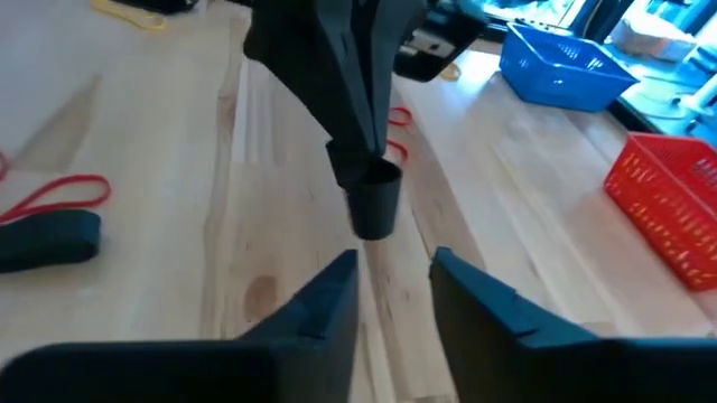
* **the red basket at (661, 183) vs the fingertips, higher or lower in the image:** higher
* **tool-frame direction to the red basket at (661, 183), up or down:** down
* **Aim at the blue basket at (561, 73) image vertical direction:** up
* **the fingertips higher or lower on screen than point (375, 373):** higher
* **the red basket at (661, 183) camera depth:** 12.2 inches
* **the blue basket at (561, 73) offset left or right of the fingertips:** right: 8.7 inches
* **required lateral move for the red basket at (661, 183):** right
